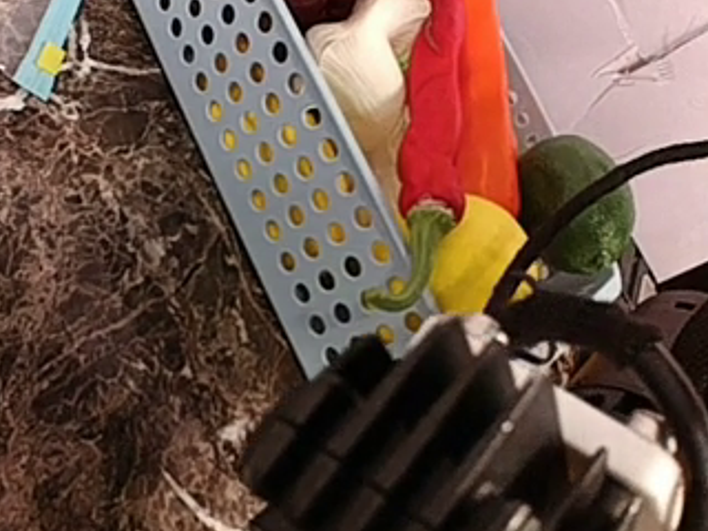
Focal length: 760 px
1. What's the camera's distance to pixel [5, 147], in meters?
0.266 meters
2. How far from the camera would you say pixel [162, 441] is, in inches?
10.6 inches
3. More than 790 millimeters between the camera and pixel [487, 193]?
no
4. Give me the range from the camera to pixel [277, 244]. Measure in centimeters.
32.2 centimeters
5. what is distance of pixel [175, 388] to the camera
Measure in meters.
0.284 meters
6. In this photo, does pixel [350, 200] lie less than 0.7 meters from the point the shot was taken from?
yes
